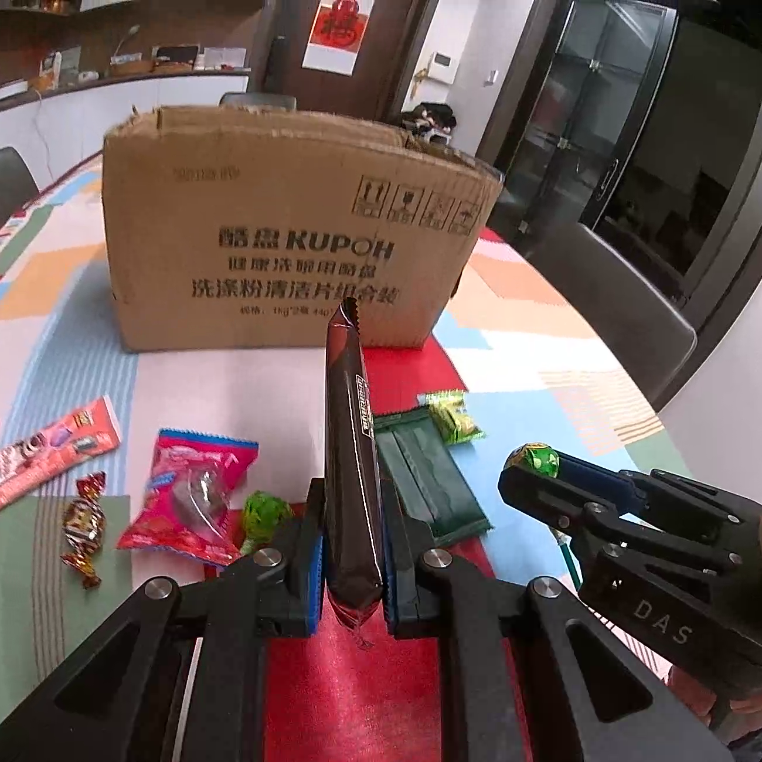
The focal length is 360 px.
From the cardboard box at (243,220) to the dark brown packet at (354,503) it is 153 mm.
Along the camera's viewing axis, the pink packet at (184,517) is 136 mm out.
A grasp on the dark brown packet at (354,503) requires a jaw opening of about 15 mm.
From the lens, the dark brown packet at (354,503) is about 93 mm away.
